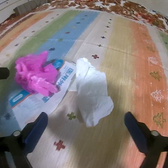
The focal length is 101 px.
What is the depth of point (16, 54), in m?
0.292
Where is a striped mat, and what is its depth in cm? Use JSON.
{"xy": [136, 51], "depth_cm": 30.1}
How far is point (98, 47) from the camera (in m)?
0.299
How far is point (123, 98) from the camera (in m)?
0.207
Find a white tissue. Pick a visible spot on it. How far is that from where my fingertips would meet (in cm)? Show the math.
Where the fingertips would meet: pixel (86, 113), depth: about 12.9 cm
White tissue: pixel (92, 89), depth: about 17.7 cm
Ahead = object depth - fingertip depth = 17.7 - 12.9 = 4.8 cm
Right of the fingertips: about 1.1 cm
Down from the fingertips: about -3.1 cm
Distance = sqrt(ahead^2 + right^2 + down^2) = sqrt(4.8^2 + 1.1^2 + (-3.1)^2) = 5.8 cm
